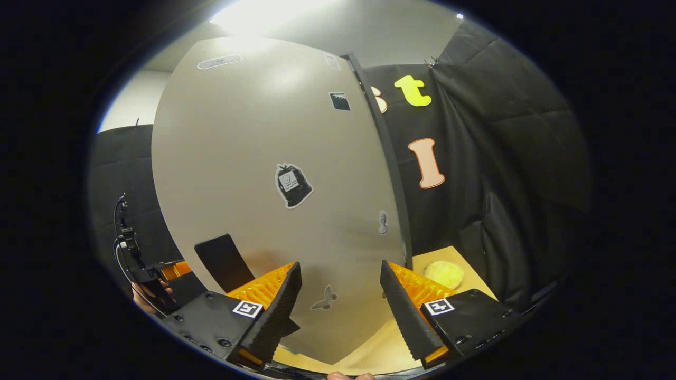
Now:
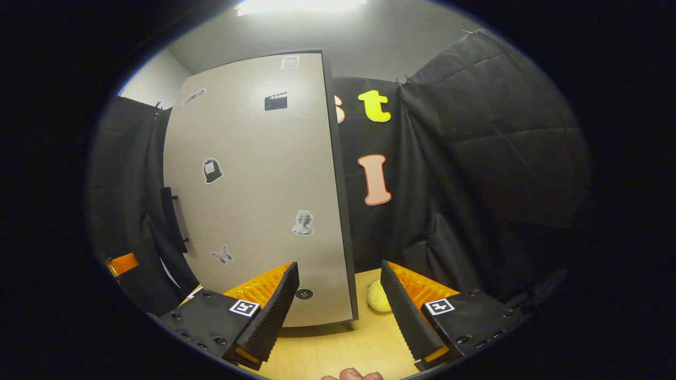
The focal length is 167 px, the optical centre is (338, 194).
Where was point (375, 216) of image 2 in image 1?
[431, 198]
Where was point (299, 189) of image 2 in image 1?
[377, 190]
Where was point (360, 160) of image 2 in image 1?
[410, 146]
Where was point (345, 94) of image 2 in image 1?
[381, 83]
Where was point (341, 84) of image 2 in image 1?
[374, 74]
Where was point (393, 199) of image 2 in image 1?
[447, 180]
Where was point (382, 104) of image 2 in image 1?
[420, 88]
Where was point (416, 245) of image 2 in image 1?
[471, 226]
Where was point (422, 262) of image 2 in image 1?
[476, 243]
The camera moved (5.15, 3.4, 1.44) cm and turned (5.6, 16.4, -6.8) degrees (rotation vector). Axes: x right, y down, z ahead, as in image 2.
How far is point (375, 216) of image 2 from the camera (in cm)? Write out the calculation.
Match in image 1: (431, 198)
Lens distortion: too large to triangulate
Depth by eye ~ 96.5 cm
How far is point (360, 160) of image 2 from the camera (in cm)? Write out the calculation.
Match in image 1: (410, 146)
Lens distortion: too large to triangulate
Depth by eye ~ 92.9 cm
